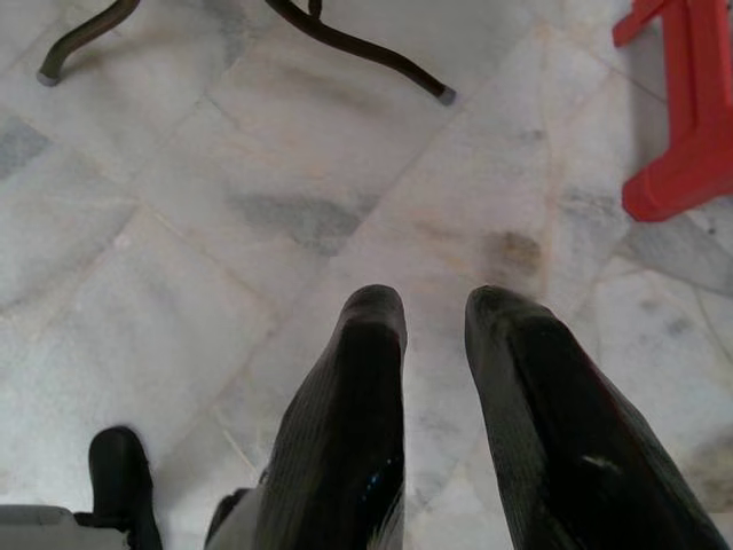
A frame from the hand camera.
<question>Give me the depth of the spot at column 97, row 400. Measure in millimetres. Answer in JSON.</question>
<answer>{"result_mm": 638}</answer>
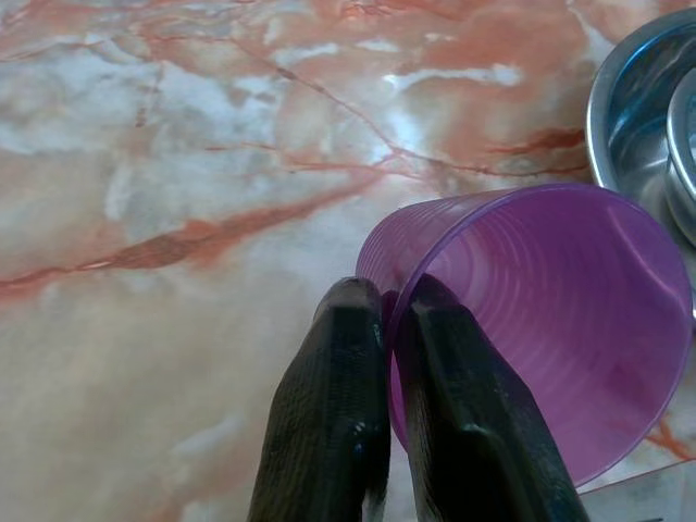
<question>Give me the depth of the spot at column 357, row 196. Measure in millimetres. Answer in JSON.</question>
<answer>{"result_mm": 212}</answer>
